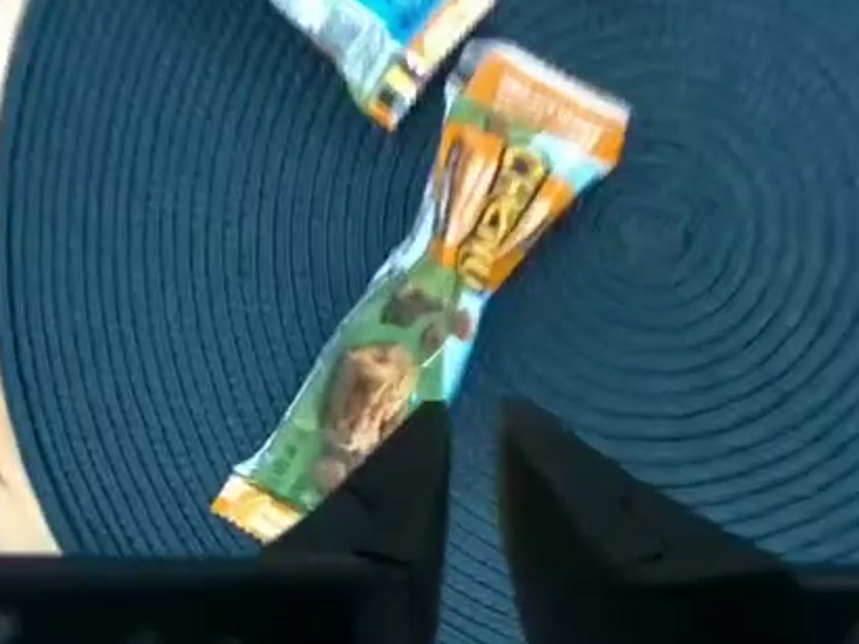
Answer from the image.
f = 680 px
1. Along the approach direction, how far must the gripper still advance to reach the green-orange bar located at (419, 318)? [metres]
0.064 m
